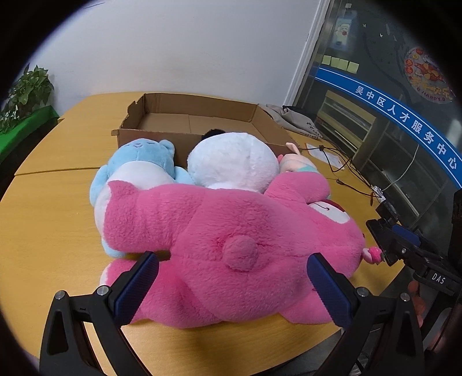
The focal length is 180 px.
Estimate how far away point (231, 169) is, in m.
0.26
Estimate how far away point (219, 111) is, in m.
0.62
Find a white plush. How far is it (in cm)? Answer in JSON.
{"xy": [228, 161], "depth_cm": 25.3}
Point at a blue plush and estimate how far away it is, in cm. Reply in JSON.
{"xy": [159, 153], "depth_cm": 25.5}
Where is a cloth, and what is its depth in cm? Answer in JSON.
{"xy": [291, 120], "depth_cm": 81.0}
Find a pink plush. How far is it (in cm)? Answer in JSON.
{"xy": [241, 248], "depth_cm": 12.8}
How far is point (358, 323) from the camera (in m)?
0.04
